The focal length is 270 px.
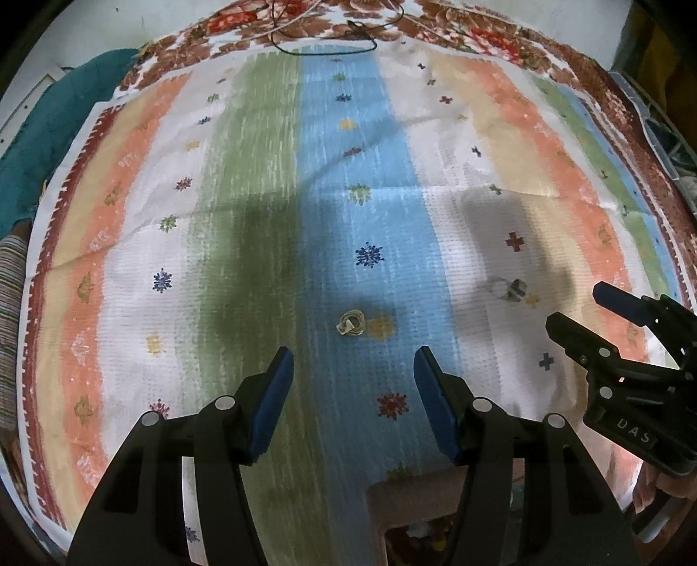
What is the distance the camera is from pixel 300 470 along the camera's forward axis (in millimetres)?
152

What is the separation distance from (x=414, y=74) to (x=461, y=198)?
0.846 ft

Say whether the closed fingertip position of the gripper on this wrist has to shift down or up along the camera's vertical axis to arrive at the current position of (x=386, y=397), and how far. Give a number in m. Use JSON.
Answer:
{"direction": "down", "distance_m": 0.043}

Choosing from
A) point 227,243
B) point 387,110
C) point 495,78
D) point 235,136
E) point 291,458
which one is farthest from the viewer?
point 495,78

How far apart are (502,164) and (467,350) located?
0.22 meters

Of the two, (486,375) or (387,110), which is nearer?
(486,375)

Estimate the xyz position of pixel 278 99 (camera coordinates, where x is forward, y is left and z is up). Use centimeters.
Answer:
(27.9, 9.8, 24.6)

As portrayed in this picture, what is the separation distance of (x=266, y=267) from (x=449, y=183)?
0.618 feet

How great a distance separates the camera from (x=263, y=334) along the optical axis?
188mm

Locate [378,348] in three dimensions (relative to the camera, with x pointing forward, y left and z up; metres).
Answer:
(0.190, -0.019, -0.044)

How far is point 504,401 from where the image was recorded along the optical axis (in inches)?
6.94

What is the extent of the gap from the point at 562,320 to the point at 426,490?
0.498 ft

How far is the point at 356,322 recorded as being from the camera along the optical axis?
19.6 cm

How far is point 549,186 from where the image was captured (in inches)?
9.80

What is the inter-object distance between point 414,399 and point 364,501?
88mm

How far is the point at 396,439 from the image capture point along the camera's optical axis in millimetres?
168

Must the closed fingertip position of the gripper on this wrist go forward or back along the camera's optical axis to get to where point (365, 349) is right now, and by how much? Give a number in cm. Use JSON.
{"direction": "forward", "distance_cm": 5.9}

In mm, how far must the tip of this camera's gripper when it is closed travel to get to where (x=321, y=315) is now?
71

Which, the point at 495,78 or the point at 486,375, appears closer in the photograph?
the point at 486,375

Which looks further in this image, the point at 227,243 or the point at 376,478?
the point at 227,243

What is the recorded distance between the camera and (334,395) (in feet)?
0.58

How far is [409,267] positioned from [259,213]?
138 millimetres

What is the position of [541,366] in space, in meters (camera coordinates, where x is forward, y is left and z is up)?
(0.183, -0.164, -0.069)

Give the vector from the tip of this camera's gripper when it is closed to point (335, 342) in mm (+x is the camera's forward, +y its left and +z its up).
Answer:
(59, 12, -5)

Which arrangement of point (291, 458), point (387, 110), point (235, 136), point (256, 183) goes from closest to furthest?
point (291, 458) < point (256, 183) < point (235, 136) < point (387, 110)

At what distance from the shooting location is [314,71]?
306mm

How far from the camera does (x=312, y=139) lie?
25.4cm
